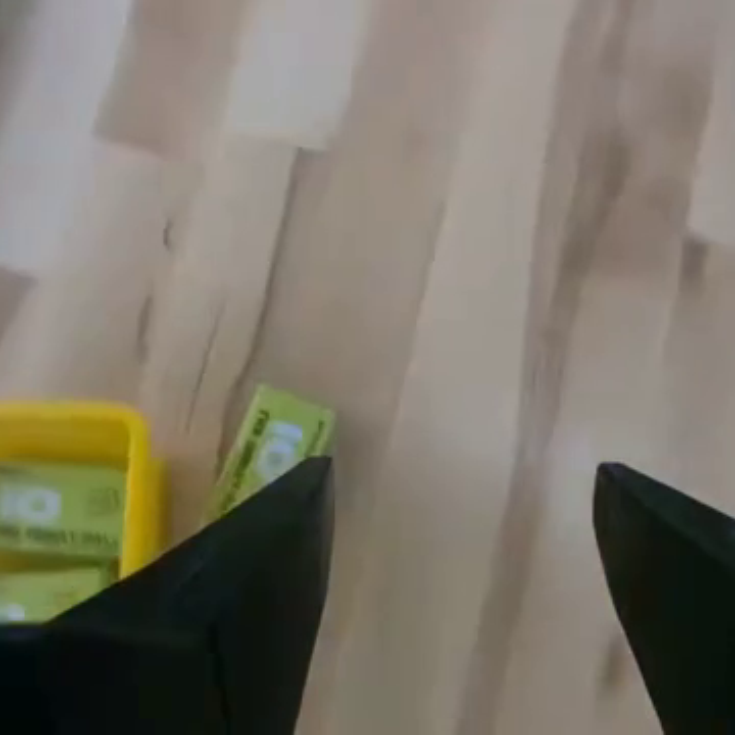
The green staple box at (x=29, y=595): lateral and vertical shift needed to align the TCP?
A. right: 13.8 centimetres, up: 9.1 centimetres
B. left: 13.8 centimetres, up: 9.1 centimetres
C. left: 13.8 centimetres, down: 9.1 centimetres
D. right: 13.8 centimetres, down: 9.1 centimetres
C.
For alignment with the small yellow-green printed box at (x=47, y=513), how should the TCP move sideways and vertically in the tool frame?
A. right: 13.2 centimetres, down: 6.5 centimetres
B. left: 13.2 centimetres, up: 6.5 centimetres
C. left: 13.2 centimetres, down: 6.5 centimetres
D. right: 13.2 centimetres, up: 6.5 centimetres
C.
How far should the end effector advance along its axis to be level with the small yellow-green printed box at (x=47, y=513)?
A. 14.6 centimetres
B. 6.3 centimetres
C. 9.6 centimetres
C.
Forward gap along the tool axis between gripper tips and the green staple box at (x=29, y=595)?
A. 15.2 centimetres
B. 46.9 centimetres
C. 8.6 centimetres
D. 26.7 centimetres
C.
